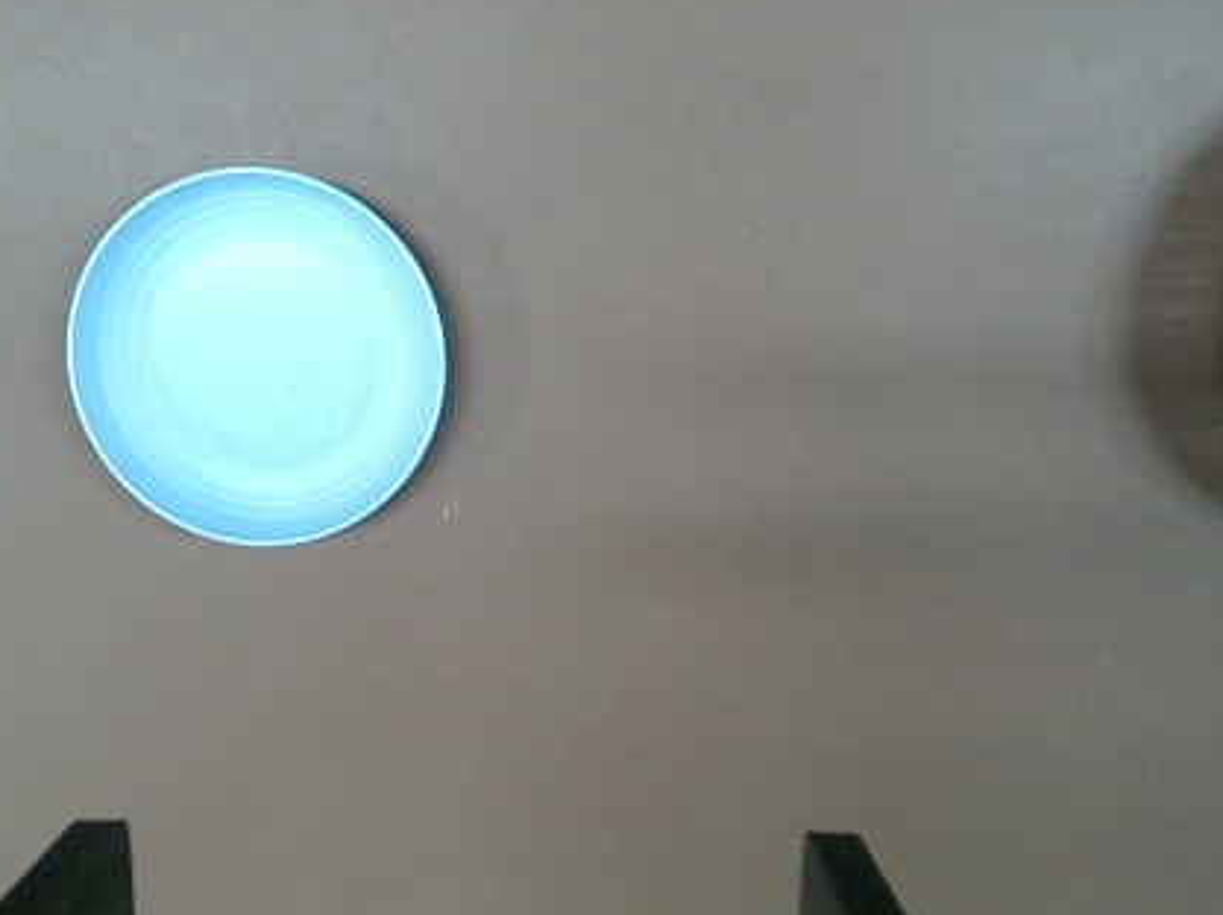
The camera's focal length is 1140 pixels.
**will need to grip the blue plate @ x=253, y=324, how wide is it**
0.197 meters

